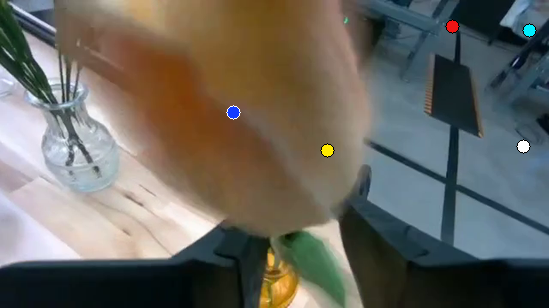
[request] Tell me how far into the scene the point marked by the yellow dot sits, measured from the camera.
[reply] around 0.2 ft
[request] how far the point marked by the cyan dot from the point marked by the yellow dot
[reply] around 16.5 ft
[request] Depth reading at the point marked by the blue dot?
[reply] around 0.2 ft
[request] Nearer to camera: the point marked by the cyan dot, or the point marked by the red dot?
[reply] the point marked by the cyan dot
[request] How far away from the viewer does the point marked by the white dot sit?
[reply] around 8.0 ft
